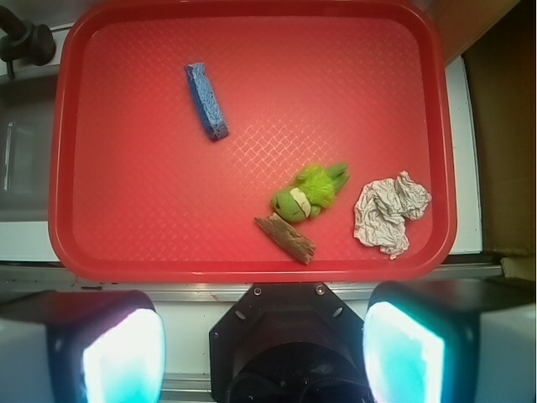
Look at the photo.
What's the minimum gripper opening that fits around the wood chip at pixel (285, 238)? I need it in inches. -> The physical width of the wood chip at pixel (285, 238) comes out to 0.9 in.
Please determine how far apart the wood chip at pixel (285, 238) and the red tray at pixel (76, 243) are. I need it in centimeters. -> The distance from the wood chip at pixel (285, 238) to the red tray at pixel (76, 243) is 21.6 cm.
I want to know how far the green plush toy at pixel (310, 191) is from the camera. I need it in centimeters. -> The depth of the green plush toy at pixel (310, 191) is 24.8 cm.
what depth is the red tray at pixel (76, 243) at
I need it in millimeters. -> The red tray at pixel (76, 243) is at a depth of 281 mm.
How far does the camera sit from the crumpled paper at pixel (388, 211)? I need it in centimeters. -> The camera is separated from the crumpled paper at pixel (388, 211) by 26.7 cm.
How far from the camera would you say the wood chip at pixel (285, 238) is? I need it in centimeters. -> The wood chip at pixel (285, 238) has a depth from the camera of 26.6 cm.
